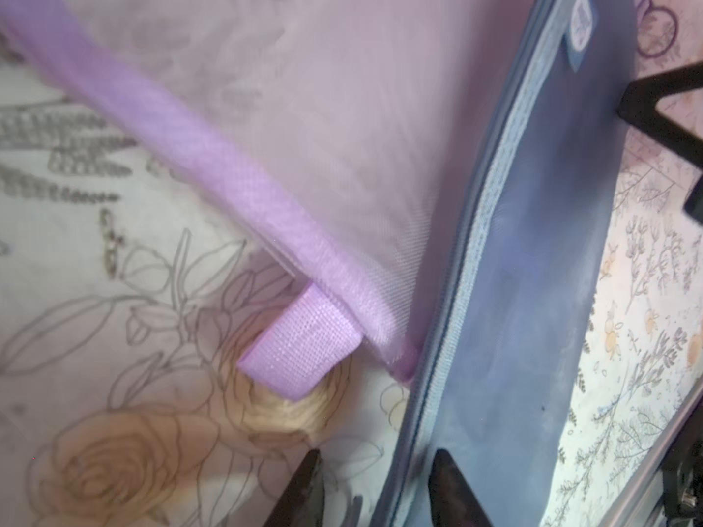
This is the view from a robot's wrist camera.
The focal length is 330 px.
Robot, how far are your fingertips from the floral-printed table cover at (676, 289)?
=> Something like 27.2cm.
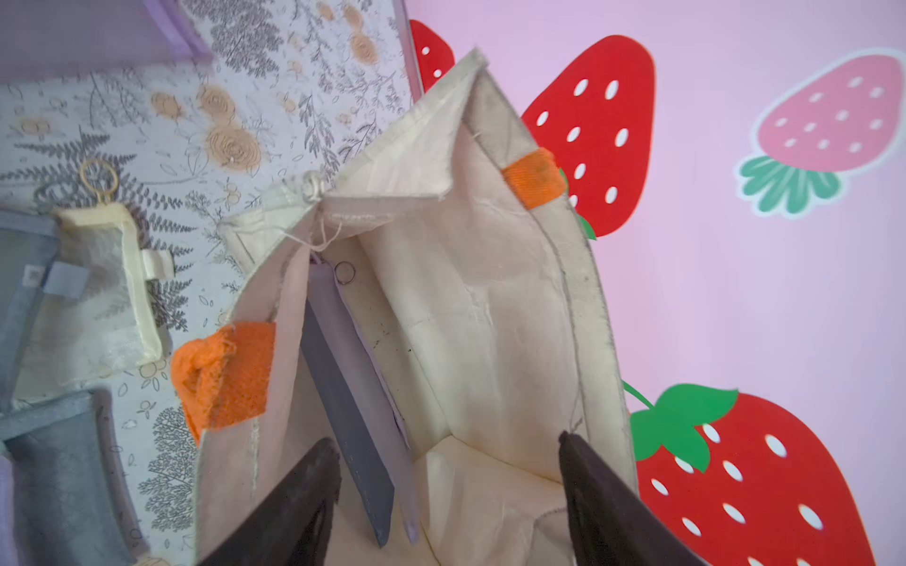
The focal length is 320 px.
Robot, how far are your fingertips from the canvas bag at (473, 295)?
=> Something like 23.6cm.
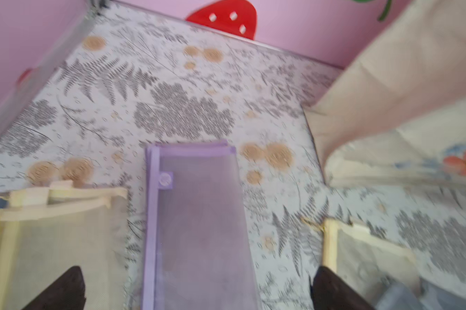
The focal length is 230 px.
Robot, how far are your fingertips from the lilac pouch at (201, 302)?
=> Something like 17.6cm.
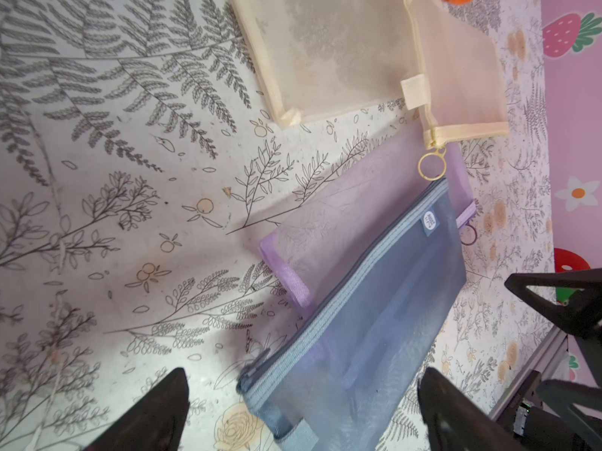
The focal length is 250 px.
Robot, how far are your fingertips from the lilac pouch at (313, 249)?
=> Something like 9.1cm.
